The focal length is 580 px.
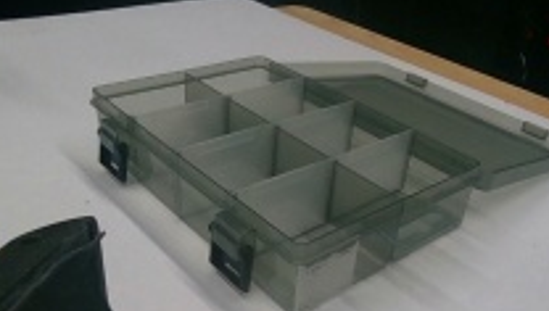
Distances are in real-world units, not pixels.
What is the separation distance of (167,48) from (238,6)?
0.18 meters

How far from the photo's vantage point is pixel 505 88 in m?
0.57

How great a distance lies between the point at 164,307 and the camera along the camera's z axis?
25.2 centimetres

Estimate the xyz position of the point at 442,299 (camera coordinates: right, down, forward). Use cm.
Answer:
(8.0, 6.9, 26.3)

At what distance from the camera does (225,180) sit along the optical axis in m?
0.32

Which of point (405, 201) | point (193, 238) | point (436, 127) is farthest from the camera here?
point (436, 127)

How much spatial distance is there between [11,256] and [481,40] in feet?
5.49

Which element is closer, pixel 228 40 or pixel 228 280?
pixel 228 280

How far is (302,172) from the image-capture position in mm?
282

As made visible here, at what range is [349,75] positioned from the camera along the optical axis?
0.49 m

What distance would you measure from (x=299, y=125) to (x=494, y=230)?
129mm

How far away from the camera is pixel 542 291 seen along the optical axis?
0.891 ft

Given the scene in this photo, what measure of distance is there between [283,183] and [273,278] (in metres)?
0.05

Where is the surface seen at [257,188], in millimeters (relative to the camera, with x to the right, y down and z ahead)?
(-7, 16, 268)

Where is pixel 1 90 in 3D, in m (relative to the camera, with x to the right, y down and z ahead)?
(-0.204, -0.047, 0.454)

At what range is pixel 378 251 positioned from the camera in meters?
0.26

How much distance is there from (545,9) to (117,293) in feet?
6.75

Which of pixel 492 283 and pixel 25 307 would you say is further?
pixel 492 283

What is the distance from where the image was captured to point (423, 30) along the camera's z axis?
5.476 ft

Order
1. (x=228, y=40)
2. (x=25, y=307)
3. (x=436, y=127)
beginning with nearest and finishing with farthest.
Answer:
1. (x=25, y=307)
2. (x=436, y=127)
3. (x=228, y=40)

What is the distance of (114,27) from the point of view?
0.61m

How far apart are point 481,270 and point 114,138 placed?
0.21m

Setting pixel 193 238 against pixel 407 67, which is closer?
pixel 193 238
